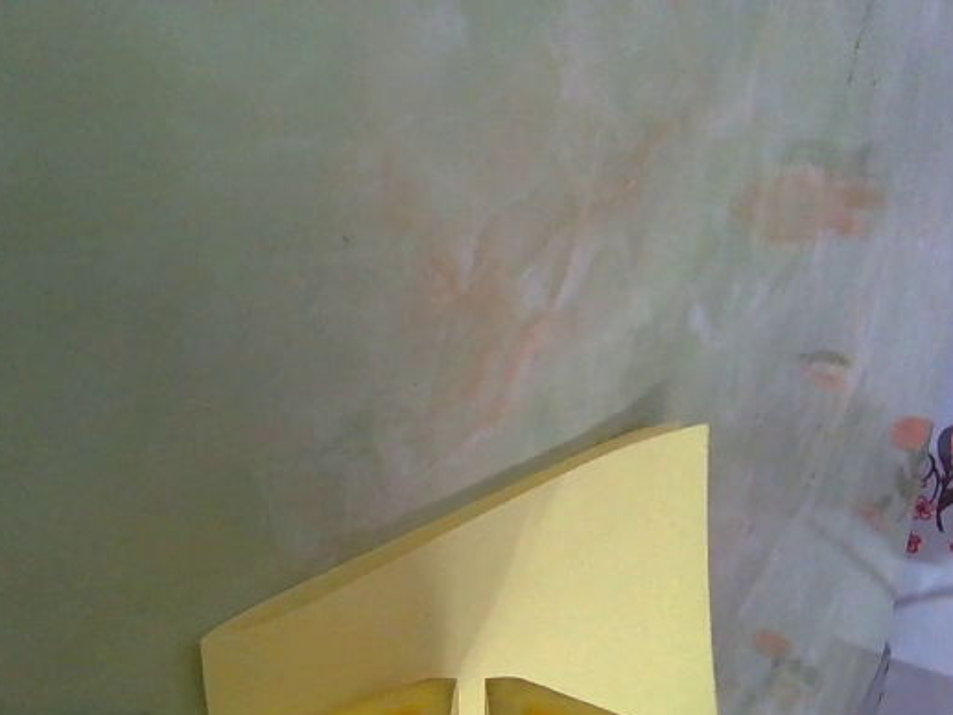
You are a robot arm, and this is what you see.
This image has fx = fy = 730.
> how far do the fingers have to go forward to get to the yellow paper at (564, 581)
21 millimeters
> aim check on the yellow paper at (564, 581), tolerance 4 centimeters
yes
